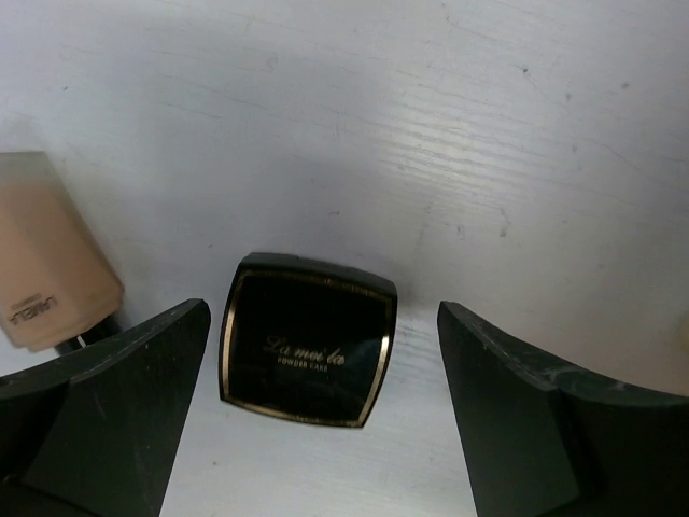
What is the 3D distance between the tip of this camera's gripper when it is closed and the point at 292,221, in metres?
0.04

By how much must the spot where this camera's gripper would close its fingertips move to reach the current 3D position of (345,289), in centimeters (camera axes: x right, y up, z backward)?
(0.9, 0.7, -1.0)

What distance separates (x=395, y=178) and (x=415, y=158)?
0.01 meters

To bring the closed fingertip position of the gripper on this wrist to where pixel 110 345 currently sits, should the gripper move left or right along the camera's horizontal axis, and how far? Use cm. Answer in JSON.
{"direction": "left", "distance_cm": 4.9}

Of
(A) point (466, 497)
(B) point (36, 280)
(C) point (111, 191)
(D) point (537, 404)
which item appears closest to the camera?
(D) point (537, 404)

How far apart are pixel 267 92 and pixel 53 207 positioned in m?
0.09

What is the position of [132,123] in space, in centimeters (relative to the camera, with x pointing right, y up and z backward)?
(-7.9, 5.4, -16.3)

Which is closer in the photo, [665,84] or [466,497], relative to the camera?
[665,84]

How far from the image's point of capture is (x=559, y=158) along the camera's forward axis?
161 millimetres

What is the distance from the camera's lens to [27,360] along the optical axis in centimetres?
19.3

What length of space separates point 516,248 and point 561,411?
114mm

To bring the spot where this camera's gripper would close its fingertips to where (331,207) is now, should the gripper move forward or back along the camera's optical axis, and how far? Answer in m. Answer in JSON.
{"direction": "forward", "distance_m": 0.020}

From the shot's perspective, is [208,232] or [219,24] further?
[208,232]

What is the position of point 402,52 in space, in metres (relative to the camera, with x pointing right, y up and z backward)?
(0.024, 0.076, -0.153)

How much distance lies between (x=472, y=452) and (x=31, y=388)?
0.10m

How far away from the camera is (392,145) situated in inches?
6.37

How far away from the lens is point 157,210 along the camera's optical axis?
0.17m

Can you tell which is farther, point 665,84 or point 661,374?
point 661,374

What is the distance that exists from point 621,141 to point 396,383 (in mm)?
133

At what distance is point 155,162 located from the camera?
167 millimetres

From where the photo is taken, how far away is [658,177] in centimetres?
16.1

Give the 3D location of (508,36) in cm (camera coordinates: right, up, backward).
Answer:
(6.2, 8.1, -15.0)

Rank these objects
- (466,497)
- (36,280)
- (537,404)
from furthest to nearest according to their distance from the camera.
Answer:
(466,497) > (36,280) > (537,404)

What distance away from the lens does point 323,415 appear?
0.17 meters

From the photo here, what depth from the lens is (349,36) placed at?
15.2 cm

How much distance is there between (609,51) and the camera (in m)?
0.15

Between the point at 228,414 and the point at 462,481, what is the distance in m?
0.12
